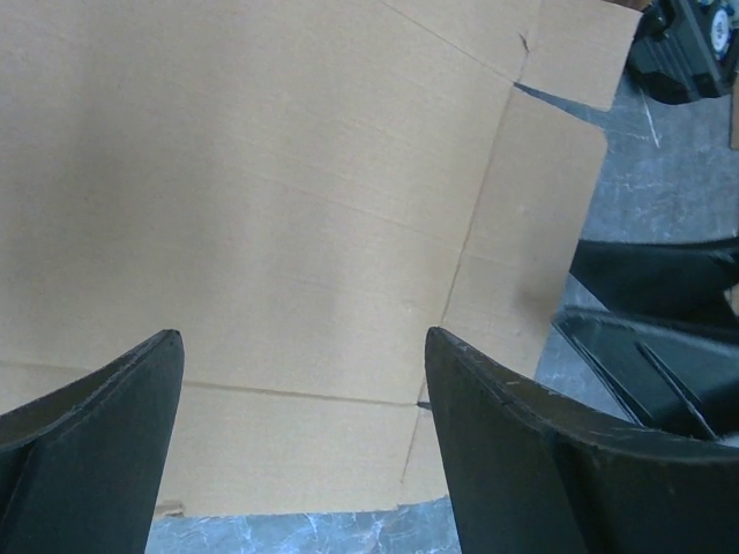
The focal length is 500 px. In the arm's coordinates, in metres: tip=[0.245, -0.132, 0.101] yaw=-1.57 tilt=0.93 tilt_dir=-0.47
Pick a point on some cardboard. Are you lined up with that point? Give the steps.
Cardboard: pixel (274, 178)
Spot straight below the gripper: (209, 308)
Gap right in the image ≈ 0.027 m
Gap up in the image ≈ 0.056 m
Image right, in the arm's axes = (cos(yaw), sin(yaw)) = (cos(-1.57), sin(-1.57)) = (0.001, -1.000)
Image up, in the arm's axes = (-sin(yaw), cos(yaw)) = (1.000, 0.001)
Move = gap right × image right + gap up × image up = 0.027 × (0.001, -1.000) + 0.056 × (1.000, 0.001) = (0.056, -0.027) m
Goal = tip + move = (0.245, -0.132) + (0.056, -0.027) = (0.301, -0.159) m
Length of the move = √(0.056² + (-0.027)²) = 0.062 m
Lined up (within 0.02 m)? 0.062 ≥ 0.02, so no
